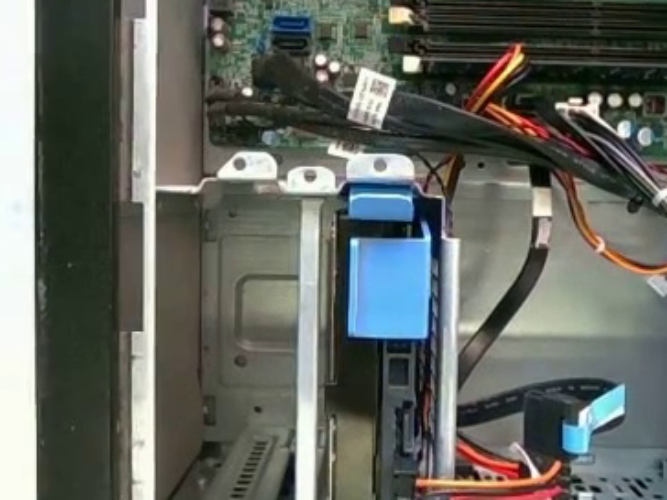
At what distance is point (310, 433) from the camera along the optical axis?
19.6cm

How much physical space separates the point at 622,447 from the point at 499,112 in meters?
0.181

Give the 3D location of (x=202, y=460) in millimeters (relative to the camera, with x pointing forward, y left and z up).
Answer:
(348, 61, -99)

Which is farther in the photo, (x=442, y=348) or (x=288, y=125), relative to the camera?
(x=288, y=125)

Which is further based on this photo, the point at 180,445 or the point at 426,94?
the point at 426,94

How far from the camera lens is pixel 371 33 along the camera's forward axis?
322 millimetres

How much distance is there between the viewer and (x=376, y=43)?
1.058 ft

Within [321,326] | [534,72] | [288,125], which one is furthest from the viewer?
[534,72]

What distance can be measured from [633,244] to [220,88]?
0.204 m

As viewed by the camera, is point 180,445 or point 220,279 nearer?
point 180,445

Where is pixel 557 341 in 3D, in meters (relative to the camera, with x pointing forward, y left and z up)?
(0.346, -0.108, -0.044)

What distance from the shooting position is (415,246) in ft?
0.619

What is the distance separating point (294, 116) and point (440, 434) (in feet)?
0.429

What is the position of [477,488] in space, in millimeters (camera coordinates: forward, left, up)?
(195, -39, -64)

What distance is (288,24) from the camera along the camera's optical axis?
317 mm

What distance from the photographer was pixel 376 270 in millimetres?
189

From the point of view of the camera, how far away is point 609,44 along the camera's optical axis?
0.314 metres

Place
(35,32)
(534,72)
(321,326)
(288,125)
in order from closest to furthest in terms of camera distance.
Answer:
(35,32) < (321,326) < (288,125) < (534,72)

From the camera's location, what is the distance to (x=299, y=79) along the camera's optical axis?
267 millimetres

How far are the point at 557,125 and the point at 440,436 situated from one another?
0.445 ft

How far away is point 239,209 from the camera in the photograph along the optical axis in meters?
0.343

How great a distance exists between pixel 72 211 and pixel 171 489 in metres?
0.146

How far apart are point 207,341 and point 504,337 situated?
14.1 centimetres
